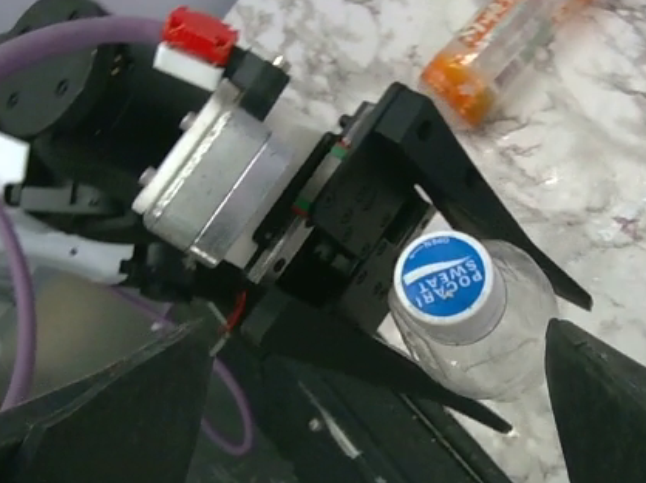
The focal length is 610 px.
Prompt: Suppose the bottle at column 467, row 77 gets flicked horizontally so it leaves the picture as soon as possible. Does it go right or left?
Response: right

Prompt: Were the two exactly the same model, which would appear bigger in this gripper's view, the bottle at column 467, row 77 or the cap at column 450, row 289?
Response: the cap

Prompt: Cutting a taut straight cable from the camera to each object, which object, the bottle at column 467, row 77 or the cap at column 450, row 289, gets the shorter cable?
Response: the cap

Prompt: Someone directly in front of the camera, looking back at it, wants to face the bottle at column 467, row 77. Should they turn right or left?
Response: left

